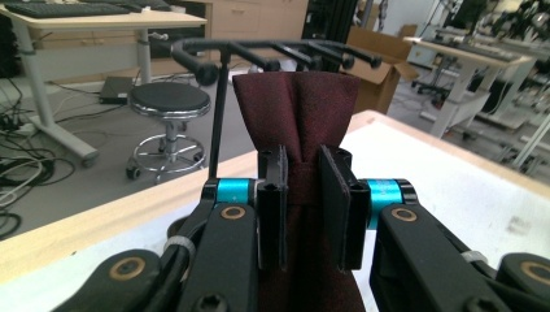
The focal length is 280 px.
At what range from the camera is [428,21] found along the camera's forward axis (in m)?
4.89

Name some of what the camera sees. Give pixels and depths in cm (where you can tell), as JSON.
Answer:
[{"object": "dark red cloth", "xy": [295, 117], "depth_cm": 11.5}, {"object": "rack", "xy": [274, 65]}]

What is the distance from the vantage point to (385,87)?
195.0 cm

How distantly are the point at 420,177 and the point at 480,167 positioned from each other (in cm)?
17.1

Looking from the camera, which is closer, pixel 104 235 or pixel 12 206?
pixel 104 235

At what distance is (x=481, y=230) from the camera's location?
1.216ft

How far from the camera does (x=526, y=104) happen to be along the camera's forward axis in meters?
3.14

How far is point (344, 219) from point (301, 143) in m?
0.04

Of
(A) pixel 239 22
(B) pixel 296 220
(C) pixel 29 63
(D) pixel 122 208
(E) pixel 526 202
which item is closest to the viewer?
(B) pixel 296 220

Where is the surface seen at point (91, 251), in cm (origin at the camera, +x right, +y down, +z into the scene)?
(-16.8, 8.7, 25.6)

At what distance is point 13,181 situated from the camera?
3.834 ft

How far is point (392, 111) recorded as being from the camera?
8.796 ft

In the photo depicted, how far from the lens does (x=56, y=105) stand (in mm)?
1778

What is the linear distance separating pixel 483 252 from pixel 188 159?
1268 millimetres

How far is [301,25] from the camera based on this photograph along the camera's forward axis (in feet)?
11.37

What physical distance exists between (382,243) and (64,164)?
5.291 feet

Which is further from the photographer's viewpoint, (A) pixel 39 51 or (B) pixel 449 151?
(A) pixel 39 51

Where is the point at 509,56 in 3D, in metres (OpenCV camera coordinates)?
(1.505, -0.640, 1.798)
